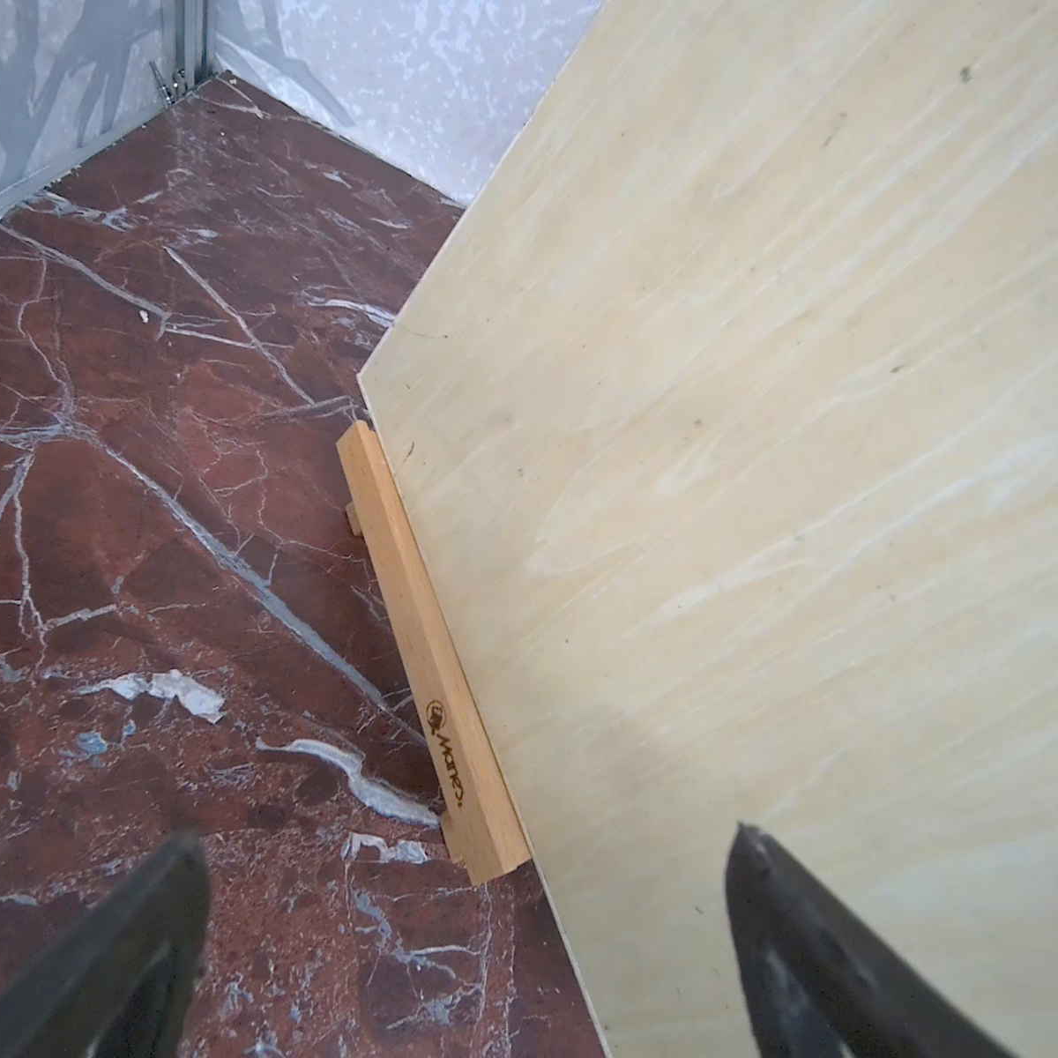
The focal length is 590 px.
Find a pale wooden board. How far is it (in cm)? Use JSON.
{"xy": [480, 821], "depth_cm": 21.9}
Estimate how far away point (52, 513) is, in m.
0.269
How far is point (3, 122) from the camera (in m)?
0.397
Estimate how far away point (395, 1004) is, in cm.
22.4
